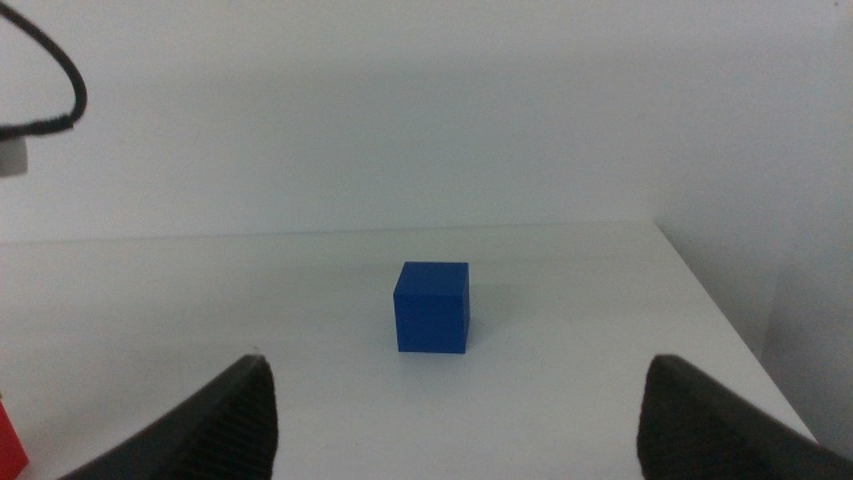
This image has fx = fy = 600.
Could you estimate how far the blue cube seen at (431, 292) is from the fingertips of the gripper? 12.0 in
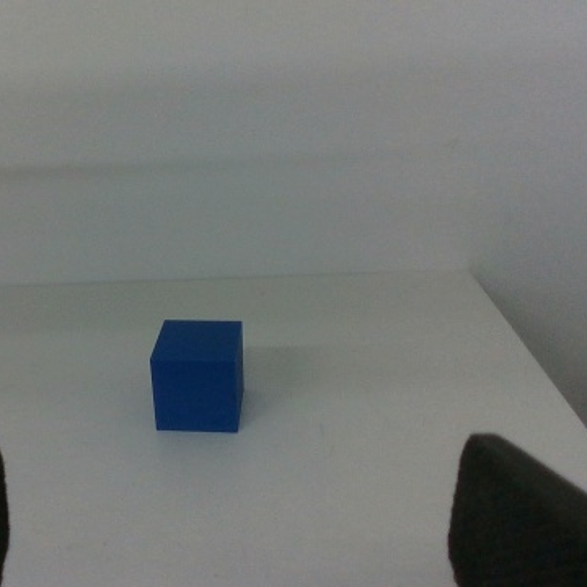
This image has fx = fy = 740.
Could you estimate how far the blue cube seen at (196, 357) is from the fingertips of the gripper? 12.0 in
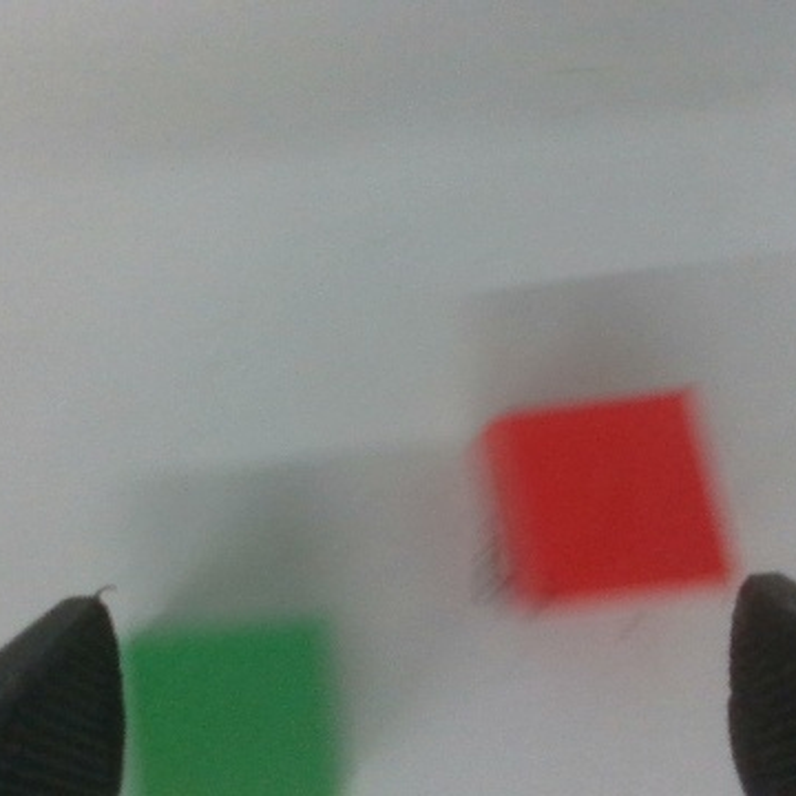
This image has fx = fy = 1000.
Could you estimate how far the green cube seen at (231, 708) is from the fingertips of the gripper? 5.5 in
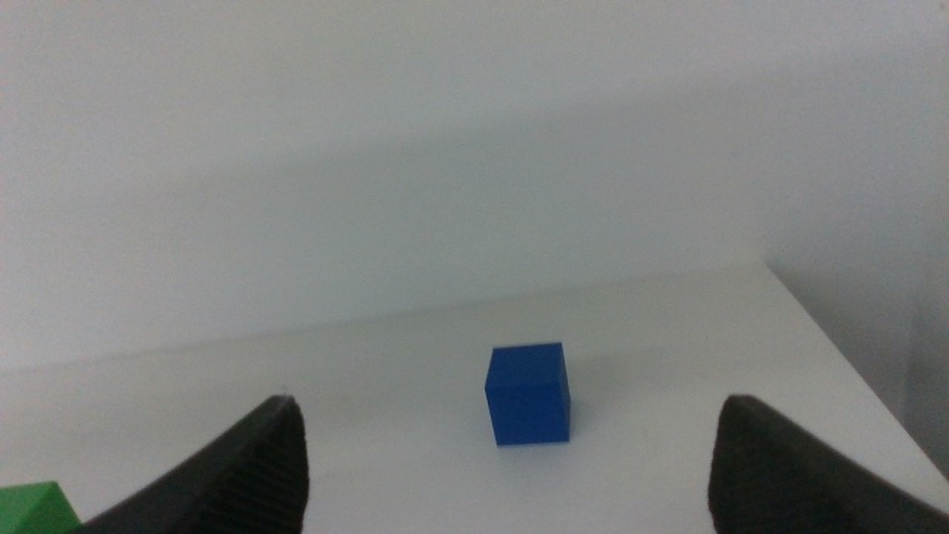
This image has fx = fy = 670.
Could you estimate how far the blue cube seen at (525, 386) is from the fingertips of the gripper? 12.4 in
